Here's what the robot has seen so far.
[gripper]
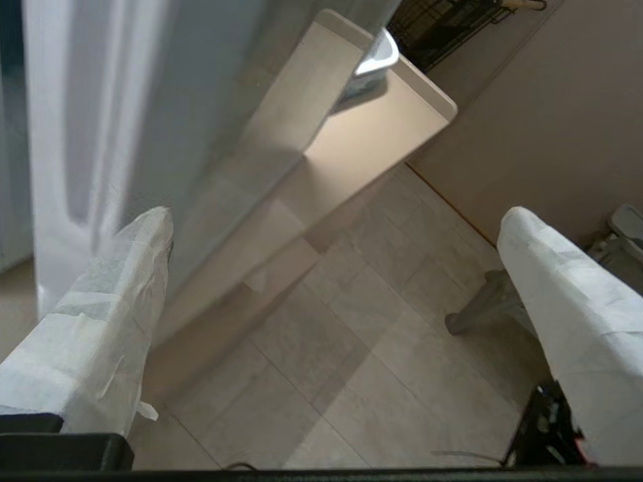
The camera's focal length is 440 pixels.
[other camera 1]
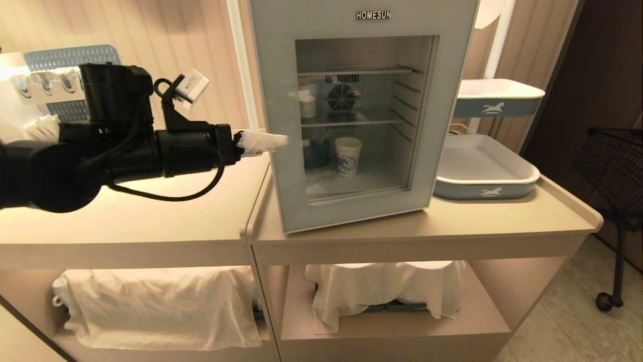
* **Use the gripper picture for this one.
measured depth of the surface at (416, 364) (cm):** 163
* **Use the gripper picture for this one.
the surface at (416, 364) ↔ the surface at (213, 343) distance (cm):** 94
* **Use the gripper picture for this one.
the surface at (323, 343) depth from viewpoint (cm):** 148
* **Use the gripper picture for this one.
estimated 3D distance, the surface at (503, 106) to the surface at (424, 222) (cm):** 59
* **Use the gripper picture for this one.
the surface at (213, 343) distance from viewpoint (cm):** 92
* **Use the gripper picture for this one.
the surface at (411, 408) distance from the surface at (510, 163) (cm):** 110
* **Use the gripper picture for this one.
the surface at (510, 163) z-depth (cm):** 190
